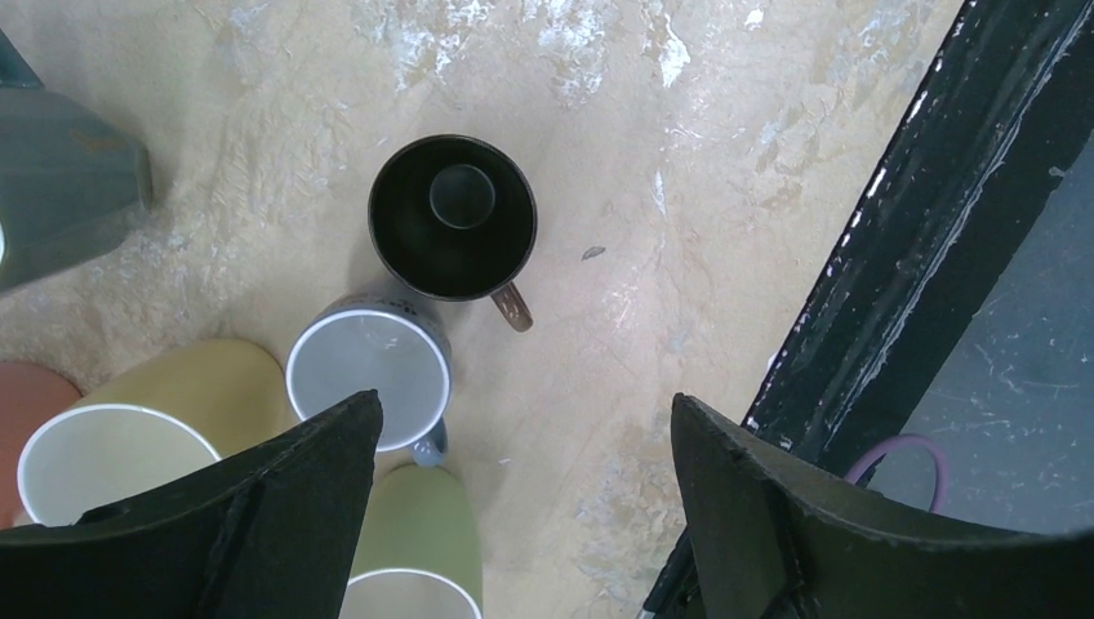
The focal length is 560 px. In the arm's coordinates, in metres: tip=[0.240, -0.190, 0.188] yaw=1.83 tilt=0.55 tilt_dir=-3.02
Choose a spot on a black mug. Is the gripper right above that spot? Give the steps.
Black mug: at (452, 217)
Going straight down, the gripper lands at: (516, 298)
Error right in the picture ~ -0.032 m
Error up in the picture ~ 0.027 m
Picture right, in the arm's axes = (cos(yaw), sin(yaw)) = (cos(1.83), sin(1.83)) = (-0.256, 0.967)
Picture up, in the arm's axes = (-sin(yaw), cos(yaw)) = (-0.967, -0.256)
Move = error right * picture right + error up * picture up = -0.032 * (-0.256, 0.967) + 0.027 * (-0.967, -0.256) = (-0.018, -0.038) m
New position = tip + move = (0.240, -0.190) + (-0.018, -0.038) = (0.222, -0.228) m
Length of the move = sqrt((-0.018)**2 + (-0.038)**2) = 0.042 m
Lined up (within 0.02 m)? 0.042 >= 0.02, so no
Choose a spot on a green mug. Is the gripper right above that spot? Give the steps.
Green mug: at (413, 555)
Going straight down, the gripper lands at: (516, 298)
Error right in the picture ~ -0.051 m
Error up in the picture ~ -0.124 m
Picture right, in the arm's axes = (cos(yaw), sin(yaw)) = (cos(1.83), sin(1.83)) = (-0.256, 0.967)
Picture up, in the arm's axes = (-sin(yaw), cos(yaw)) = (-0.967, -0.256)
Move = error right * picture right + error up * picture up = -0.051 * (-0.256, 0.967) + (-0.124) * (-0.967, -0.256) = (0.133, -0.018) m
New position = tip + move = (0.240, -0.190) + (0.133, -0.018) = (0.373, -0.208) m
Length of the move = sqrt(0.133**2 + (-0.018)**2) = 0.134 m
Lined up (within 0.02 m)? 0.134 >= 0.02, so no
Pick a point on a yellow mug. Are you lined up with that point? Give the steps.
Yellow mug: at (123, 445)
Going straight down, the gripper lands at: (516, 298)
Error right in the picture ~ -0.183 m
Error up in the picture ~ -0.069 m
Picture right, in the arm's axes = (cos(yaw), sin(yaw)) = (cos(1.83), sin(1.83)) = (-0.256, 0.967)
Picture up, in the arm's axes = (-sin(yaw), cos(yaw)) = (-0.967, -0.256)
Move = error right * picture right + error up * picture up = -0.183 * (-0.256, 0.967) + (-0.069) * (-0.967, -0.256) = (0.114, -0.159) m
New position = tip + move = (0.240, -0.190) + (0.114, -0.159) = (0.354, -0.349) m
Length of the move = sqrt(0.114**2 + (-0.159)**2) = 0.196 m
Lined up (within 0.02 m)? 0.196 >= 0.02, so no
